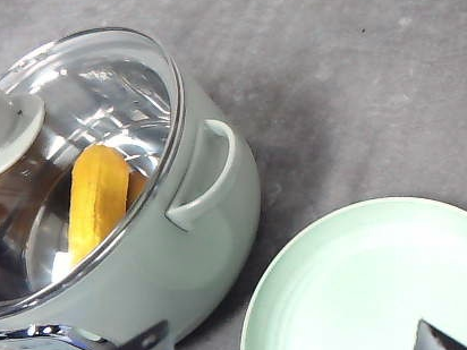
Input: Which half of the frame is the worse place to drop a tool that must not touch the corn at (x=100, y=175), right or left?
Output: left
Input: Does the right side of the frame lie nearer to the corn than the left side does?
Output: no
